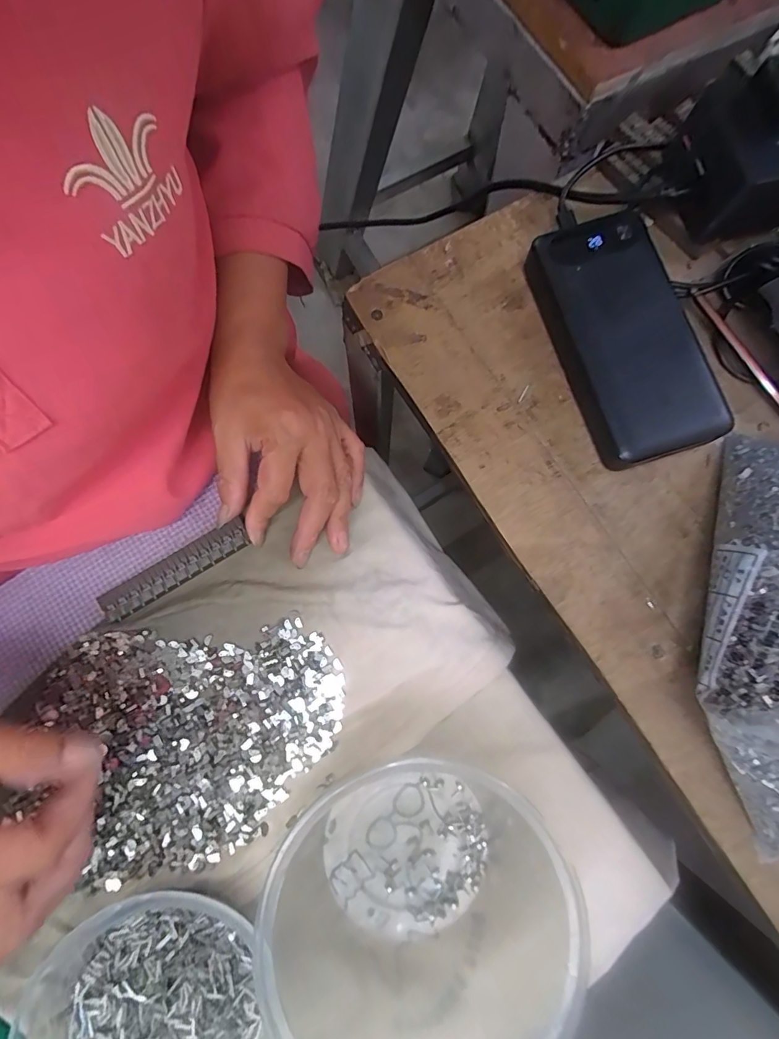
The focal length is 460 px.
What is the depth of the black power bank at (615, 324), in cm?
28.5
